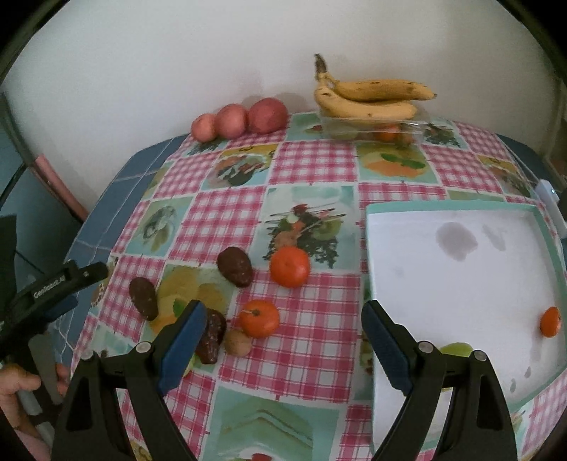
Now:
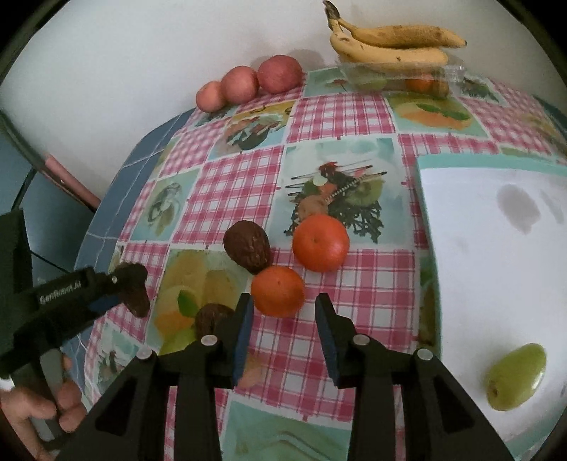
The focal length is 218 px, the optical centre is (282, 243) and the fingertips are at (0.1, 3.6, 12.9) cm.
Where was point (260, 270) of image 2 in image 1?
[244, 285]
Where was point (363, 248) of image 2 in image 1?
[321, 272]
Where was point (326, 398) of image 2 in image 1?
[293, 381]
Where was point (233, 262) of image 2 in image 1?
[222, 278]
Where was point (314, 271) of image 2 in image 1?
[285, 287]
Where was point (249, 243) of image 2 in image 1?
[237, 264]
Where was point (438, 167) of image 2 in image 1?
[385, 212]
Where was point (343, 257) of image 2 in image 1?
[306, 278]
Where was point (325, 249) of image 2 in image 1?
[293, 272]
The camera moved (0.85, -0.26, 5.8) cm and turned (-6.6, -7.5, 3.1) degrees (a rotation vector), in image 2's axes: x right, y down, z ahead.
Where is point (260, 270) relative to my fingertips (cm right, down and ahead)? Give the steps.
Match in image 1: (244, 285)
Lens distortion: too large to triangulate
Depth ≈ 16.5 cm
Right of the camera = (x − centre x) × depth ÷ focal length = (260 − 282) × 16.5 ÷ 218 = -1.7 cm
Down from the camera = (y − centre y) × depth ÷ focal length = (270 − 243) × 16.5 ÷ 218 = 2.0 cm
Offset = (right, down, depth) − fingertips = (-1.7, 2.0, 16.5) − (0.1, 3.6, 12.9) = (-1.8, -1.6, 3.6) cm
Would the fingertips close on that exact spot? no
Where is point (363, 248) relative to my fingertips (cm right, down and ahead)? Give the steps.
Match in image 1: (321, 272)
Lens distortion: too large to triangulate
Depth ≈ 15.4 cm
Right of the camera ≈ 6.0 cm
Down from the camera ≈ 0.4 cm
Offset = (right, down, depth) − fingertips = (6.0, 0.4, 15.4) − (0.1, 3.6, 12.9) = (5.9, -3.2, 2.5) cm
Would the fingertips close on that exact spot? no
